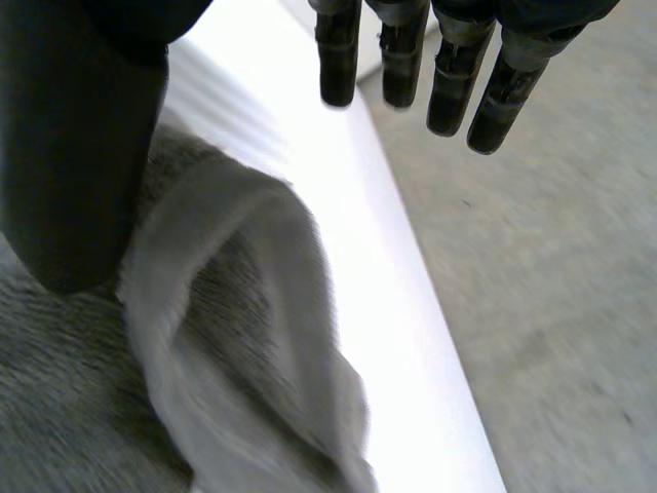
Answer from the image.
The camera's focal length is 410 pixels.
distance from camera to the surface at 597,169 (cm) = 56.0
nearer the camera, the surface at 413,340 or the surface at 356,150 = surface at 413,340
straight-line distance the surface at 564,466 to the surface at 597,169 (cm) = 39.6
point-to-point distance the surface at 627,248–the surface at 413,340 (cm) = 30.6
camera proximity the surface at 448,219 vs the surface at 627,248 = surface at 627,248
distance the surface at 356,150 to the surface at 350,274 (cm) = 27.2
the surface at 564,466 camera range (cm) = 50.1
